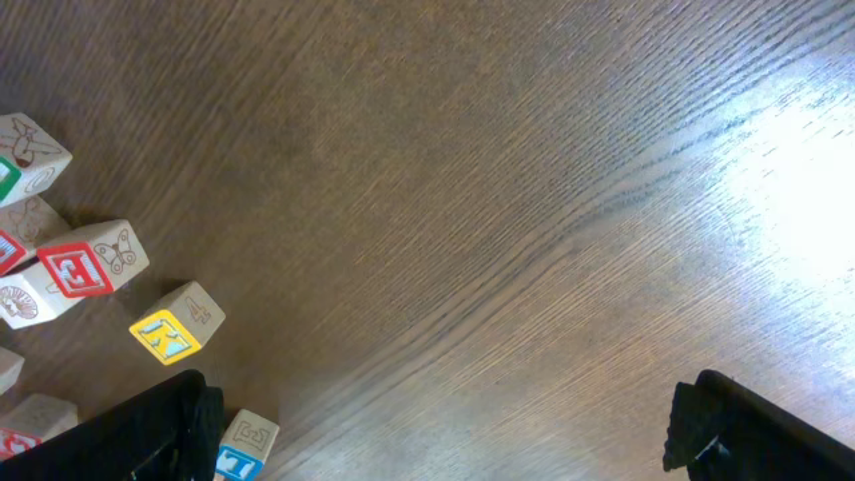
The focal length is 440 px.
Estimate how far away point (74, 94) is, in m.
0.213
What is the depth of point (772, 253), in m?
0.231
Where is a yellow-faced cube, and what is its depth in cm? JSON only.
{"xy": [174, 332], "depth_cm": 23.6}
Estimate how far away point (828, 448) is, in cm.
6.1
